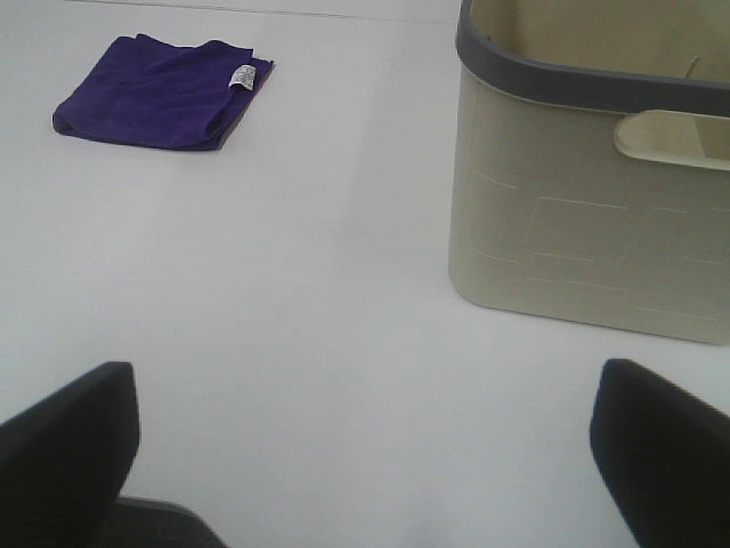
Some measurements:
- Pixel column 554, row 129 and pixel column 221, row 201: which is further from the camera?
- Pixel column 221, row 201
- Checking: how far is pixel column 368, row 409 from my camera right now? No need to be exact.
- About 15 in
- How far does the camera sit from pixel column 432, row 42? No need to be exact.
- About 27 in
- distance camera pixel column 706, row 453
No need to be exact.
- About 3 in
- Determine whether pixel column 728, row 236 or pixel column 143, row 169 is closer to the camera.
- Pixel column 728, row 236
